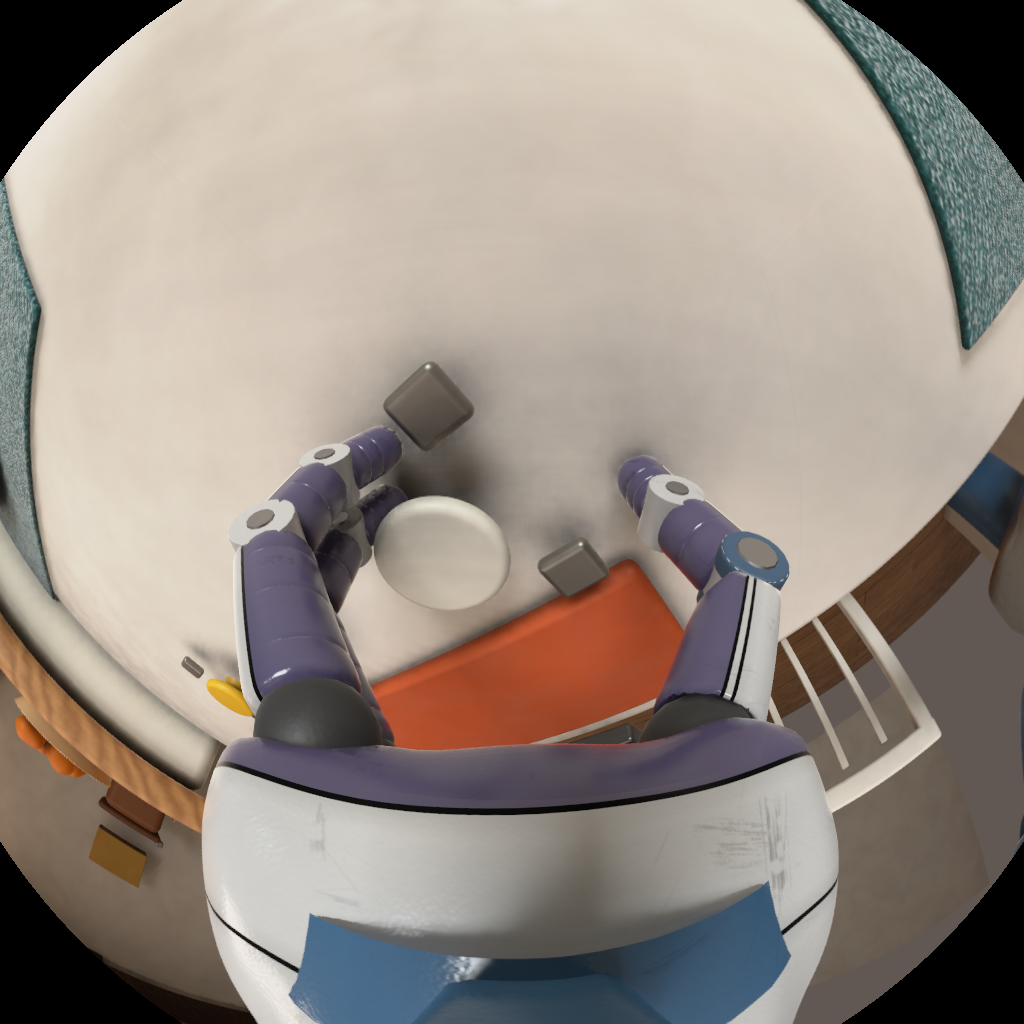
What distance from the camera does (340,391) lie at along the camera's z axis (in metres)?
0.119

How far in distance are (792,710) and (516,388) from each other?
3327 mm

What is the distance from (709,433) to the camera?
12.6cm

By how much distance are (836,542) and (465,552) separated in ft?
0.682

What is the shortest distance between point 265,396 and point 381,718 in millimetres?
126

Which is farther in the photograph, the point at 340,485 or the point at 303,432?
the point at 303,432

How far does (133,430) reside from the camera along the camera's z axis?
0.120 metres

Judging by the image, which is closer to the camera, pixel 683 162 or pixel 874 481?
pixel 683 162

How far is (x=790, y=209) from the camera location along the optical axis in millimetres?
74

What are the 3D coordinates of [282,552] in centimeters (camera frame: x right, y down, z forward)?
(-4.4, 0.8, 6.1)

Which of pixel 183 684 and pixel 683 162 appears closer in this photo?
pixel 683 162

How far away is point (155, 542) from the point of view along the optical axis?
0.160m

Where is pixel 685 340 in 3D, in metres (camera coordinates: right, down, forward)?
(0.060, -0.060, 0.108)

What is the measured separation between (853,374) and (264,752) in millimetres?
216

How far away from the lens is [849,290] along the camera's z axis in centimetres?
8.7

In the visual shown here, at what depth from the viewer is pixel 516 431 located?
12.8 cm

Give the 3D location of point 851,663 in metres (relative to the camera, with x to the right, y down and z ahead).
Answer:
(2.523, 1.126, 1.724)

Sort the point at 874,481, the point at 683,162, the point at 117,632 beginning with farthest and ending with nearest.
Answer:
the point at 117,632, the point at 874,481, the point at 683,162

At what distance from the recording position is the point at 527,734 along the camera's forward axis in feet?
0.748

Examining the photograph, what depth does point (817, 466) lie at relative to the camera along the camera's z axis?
0.131 m

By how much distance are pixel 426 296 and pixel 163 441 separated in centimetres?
15.6

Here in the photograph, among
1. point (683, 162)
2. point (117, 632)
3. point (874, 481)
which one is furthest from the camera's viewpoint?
point (117, 632)

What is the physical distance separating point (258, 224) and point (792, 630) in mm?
363
